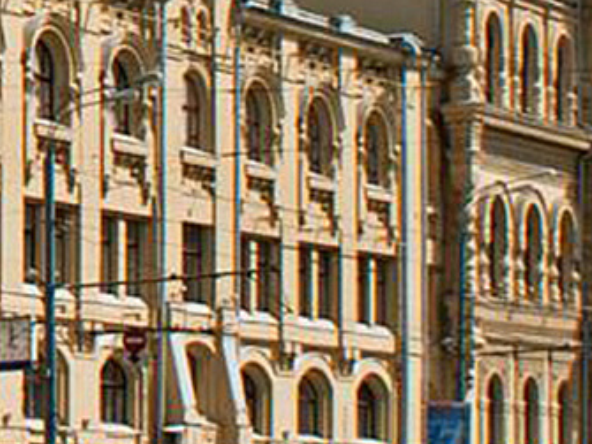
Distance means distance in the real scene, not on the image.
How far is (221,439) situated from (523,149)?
1661 centimetres

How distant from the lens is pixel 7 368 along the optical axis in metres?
56.2

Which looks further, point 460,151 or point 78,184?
point 460,151

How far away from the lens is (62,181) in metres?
62.5

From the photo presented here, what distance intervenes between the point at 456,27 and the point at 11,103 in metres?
18.3

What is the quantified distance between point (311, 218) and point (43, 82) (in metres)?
11.3

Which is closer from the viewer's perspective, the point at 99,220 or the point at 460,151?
the point at 99,220

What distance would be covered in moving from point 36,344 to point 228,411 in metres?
7.37

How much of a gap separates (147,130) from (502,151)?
51.5 feet

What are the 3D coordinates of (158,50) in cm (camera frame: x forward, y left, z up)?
(6586, 312, 388)

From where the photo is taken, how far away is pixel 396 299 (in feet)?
246

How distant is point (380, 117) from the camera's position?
244 feet

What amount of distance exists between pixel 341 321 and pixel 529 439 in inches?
376

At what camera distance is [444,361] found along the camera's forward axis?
250ft

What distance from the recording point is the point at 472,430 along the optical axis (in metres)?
75.7

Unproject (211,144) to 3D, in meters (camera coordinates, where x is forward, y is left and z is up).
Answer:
(67.65, 1.97, 1.81)

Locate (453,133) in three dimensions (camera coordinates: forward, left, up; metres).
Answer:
(76.33, -4.11, 2.31)

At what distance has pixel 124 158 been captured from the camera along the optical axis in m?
64.6

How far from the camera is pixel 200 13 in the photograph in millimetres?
67492

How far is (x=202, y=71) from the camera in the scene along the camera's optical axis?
67.4 m

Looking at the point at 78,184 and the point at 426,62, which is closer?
the point at 78,184
